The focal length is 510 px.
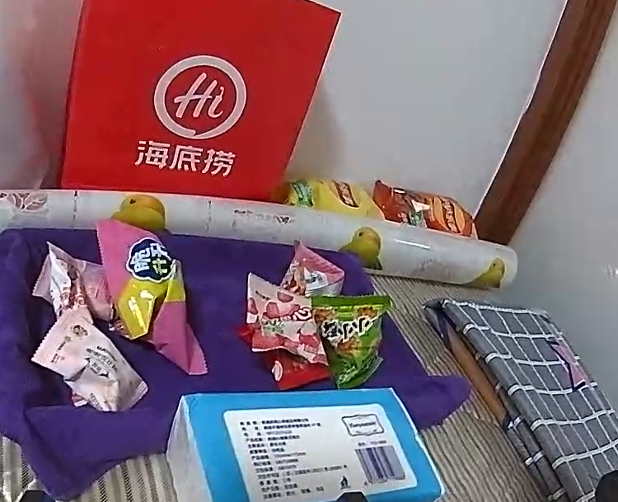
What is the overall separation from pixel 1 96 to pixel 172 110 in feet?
0.50

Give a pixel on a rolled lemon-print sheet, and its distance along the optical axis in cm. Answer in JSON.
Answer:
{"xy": [72, 210], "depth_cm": 39.3}

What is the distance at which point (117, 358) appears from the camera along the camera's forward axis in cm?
30.2

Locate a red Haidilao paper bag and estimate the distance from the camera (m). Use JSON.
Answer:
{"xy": [195, 78], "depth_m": 0.429}

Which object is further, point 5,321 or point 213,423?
point 5,321

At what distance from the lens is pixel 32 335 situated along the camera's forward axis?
0.998 feet

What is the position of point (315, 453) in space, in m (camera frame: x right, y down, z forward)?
(0.006, 0.112, 0.267)

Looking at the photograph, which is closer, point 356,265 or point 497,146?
point 356,265

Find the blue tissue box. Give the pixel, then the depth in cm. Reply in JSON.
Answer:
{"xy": [302, 466], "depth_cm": 25.6}

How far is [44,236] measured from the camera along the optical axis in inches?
15.02

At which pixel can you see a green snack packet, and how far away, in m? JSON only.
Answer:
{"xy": [352, 334], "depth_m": 0.405}

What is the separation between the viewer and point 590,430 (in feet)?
1.62

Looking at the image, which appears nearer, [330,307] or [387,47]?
[330,307]

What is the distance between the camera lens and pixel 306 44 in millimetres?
457

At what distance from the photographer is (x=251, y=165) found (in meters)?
0.51

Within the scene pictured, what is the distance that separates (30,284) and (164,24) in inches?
9.58

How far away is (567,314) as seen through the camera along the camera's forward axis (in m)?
0.75

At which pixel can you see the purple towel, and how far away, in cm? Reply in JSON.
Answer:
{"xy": [72, 433], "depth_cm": 24.1}

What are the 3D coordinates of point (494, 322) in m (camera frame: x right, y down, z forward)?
(0.223, 0.073, 0.571)

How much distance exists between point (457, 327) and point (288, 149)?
10.20 inches

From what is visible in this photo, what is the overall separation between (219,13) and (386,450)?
0.37 meters

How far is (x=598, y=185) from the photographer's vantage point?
2.345 ft
